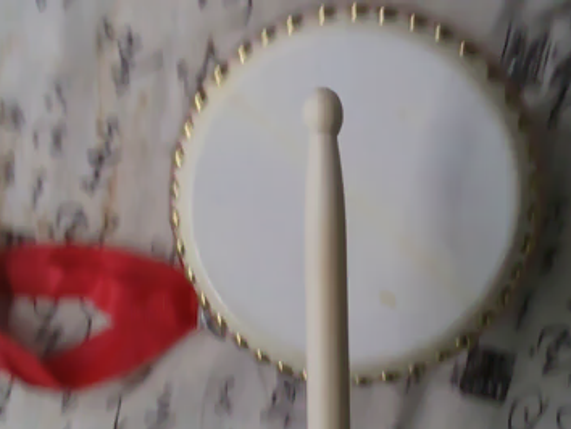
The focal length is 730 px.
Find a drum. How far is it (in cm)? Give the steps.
Location: (436, 147)
Opposite edges: (171, 194), (536, 194)
Span in the image = 536 - 171 = 365 px
Physical span: about 15.8 cm
Distance from the camera = focal length * physical span / span in the image = 730 * 15.8 / 365 = 31.6 cm
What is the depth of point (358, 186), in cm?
30.7
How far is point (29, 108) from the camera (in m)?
0.430
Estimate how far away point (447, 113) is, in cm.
29.9
